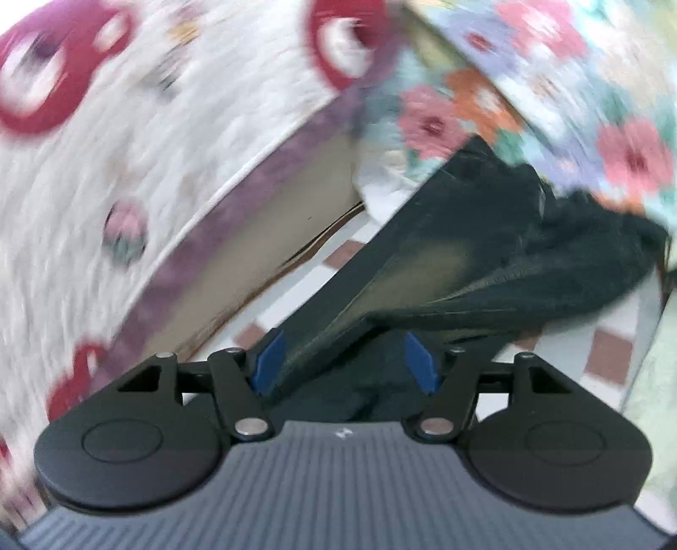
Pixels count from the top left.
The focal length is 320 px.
deeper object, point (564, 174) vs the quilt at (127, 177): Point (564, 174)
point (108, 77) z-depth: 0.238 meters
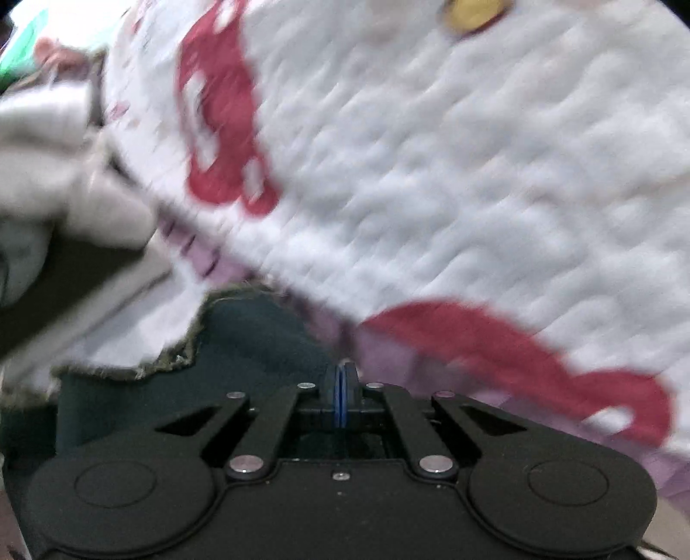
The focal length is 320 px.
deeper object, point (255, 241) vs point (213, 277): Point (213, 277)
point (255, 110) z-depth: 0.209 meters
